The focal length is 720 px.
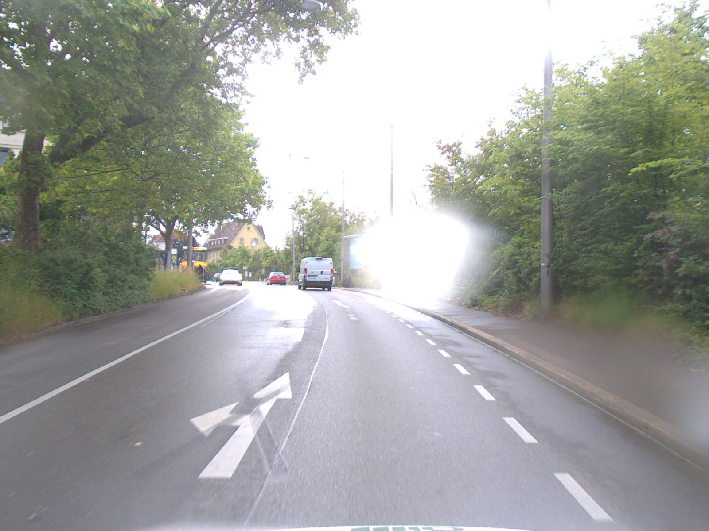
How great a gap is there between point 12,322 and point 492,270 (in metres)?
15.4

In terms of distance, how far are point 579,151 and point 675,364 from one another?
7.23m

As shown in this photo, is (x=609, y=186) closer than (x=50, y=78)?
No

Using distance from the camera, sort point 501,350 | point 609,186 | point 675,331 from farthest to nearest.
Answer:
point 609,186 → point 501,350 → point 675,331

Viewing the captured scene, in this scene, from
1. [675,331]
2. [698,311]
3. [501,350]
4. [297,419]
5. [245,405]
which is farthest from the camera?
[501,350]

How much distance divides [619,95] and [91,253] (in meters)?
14.2

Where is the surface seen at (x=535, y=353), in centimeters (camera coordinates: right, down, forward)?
(296, 138, 1164)

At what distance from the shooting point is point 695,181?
12815mm

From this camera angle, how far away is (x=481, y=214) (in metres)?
28.3

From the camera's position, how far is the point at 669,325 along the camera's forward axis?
445 inches

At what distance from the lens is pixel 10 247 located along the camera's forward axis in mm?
19067

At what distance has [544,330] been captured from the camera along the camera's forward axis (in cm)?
1535

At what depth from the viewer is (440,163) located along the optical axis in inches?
1389

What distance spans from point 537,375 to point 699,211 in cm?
372

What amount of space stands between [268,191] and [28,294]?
98.6ft

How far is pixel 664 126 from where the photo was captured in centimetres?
1345

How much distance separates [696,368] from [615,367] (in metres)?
1.04

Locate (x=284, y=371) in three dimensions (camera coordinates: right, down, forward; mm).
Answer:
(-980, 1414, 10057)

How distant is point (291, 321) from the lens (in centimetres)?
1914

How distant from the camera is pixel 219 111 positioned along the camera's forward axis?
2668 centimetres

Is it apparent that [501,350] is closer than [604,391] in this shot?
No

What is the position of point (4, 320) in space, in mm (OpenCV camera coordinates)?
(-7160, 1079, 14804)

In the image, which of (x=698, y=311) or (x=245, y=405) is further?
(x=698, y=311)
